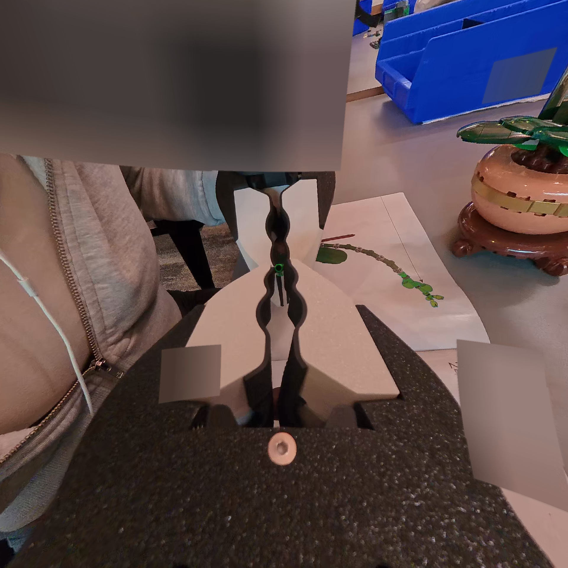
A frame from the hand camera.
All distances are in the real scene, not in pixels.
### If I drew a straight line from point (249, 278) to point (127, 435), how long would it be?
About 2.8 inches.

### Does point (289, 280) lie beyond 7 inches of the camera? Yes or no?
No.

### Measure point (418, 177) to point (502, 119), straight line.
About 6.7 inches.

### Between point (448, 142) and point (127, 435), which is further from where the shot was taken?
Point (448, 142).

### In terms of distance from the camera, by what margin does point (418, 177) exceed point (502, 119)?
About 6.3 inches.

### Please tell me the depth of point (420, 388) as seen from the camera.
About 2.6 inches.

